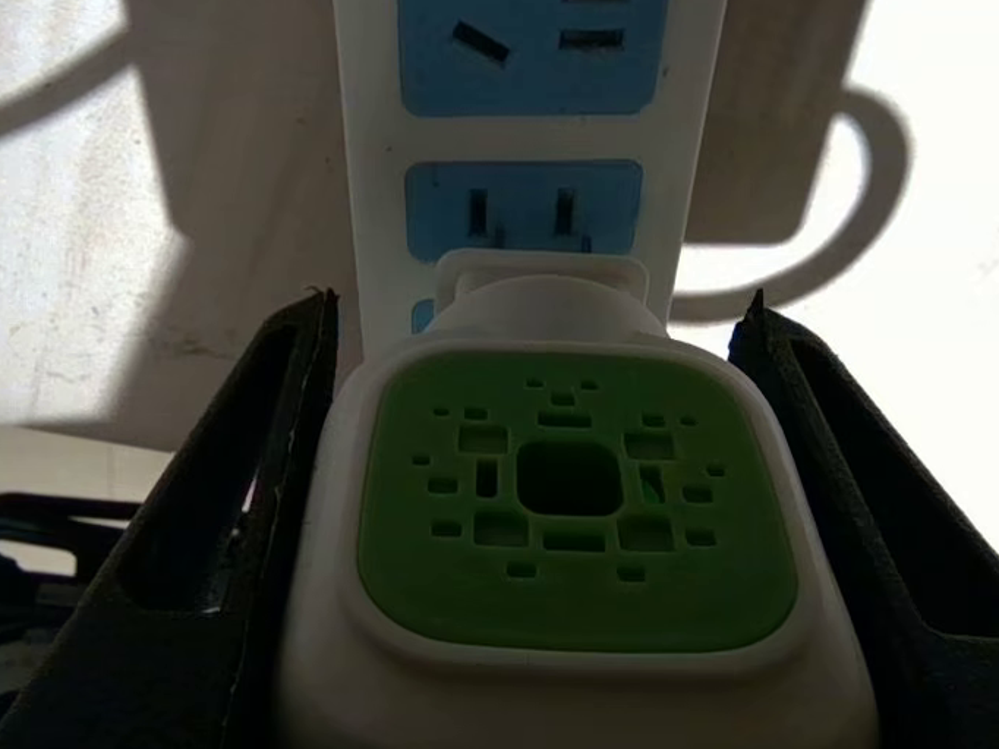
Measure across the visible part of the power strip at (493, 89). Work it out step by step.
Physical size ≈ 5.0 cm
Edge pixels: (343, 89), (709, 89)
Apparent size = 709 - 343 = 366 px
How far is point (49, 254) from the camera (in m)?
0.18
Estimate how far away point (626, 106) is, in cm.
13.2
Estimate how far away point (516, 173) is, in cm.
13.8
